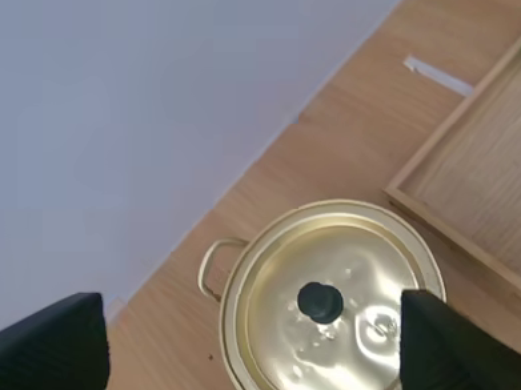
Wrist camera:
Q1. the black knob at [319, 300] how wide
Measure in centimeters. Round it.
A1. 4 cm

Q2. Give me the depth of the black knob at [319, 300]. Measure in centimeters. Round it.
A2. 39 cm

